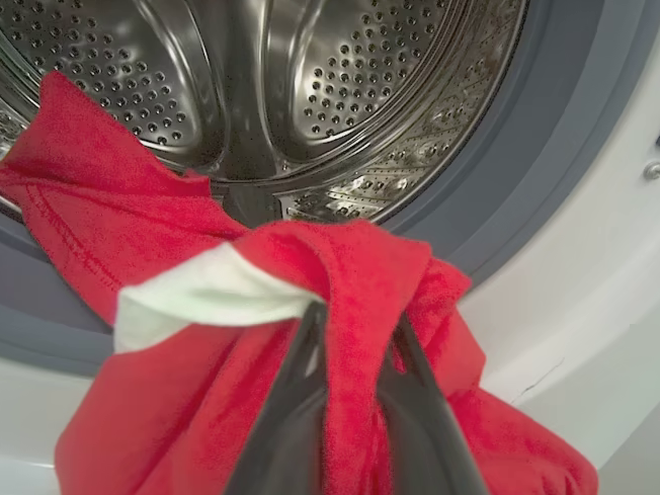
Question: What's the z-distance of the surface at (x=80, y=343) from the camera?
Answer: 8.9 inches

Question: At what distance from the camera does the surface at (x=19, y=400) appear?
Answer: 9.6 inches

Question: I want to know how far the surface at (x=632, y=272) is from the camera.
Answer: 9.3 inches

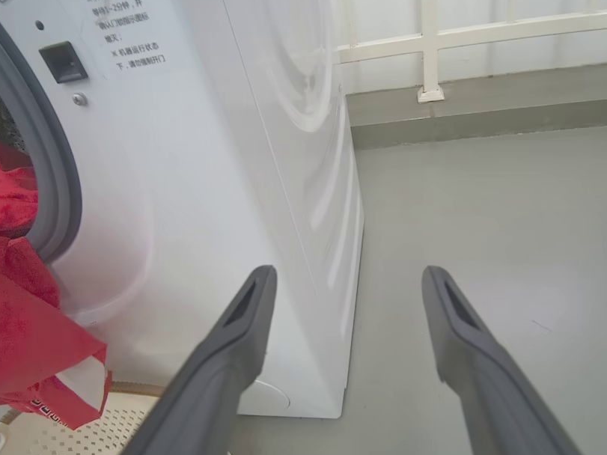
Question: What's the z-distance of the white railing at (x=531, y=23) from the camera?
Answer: 37.9 inches

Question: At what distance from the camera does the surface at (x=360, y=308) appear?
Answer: 24.9 inches

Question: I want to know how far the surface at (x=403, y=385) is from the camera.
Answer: 19.8 inches

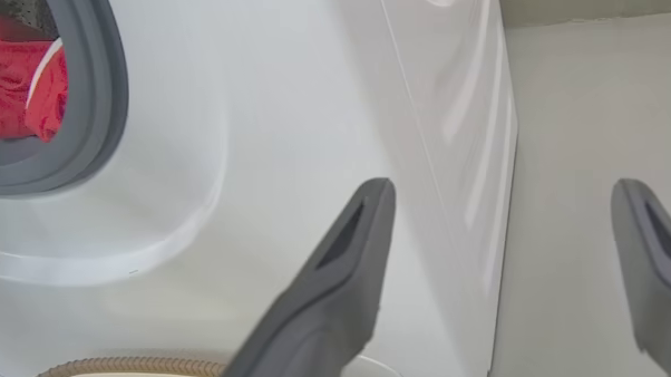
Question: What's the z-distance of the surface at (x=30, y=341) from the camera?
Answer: 24.2 inches

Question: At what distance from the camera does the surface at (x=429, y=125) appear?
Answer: 14.5 inches

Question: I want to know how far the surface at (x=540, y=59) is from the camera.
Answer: 37.8 inches

